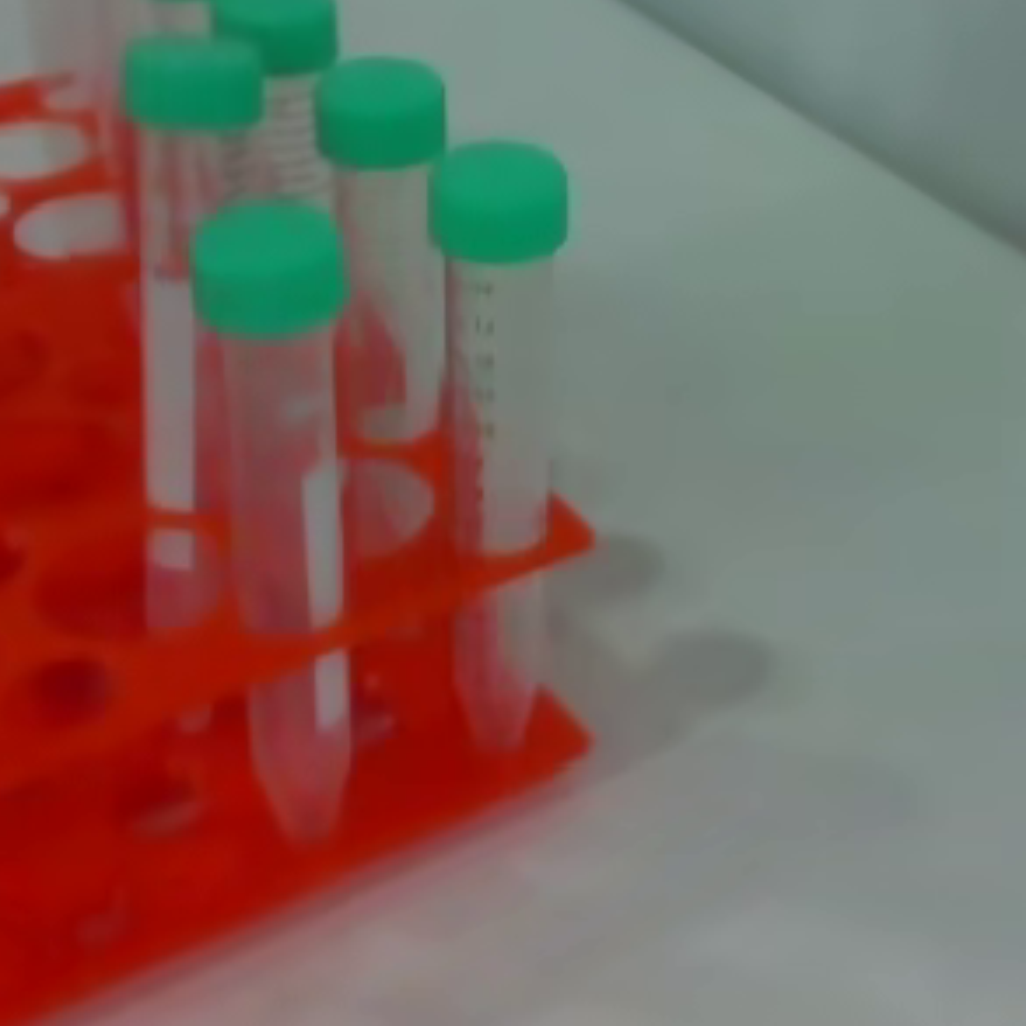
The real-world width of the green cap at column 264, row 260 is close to 1.9 cm.
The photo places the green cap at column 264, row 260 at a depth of 28.4 cm.
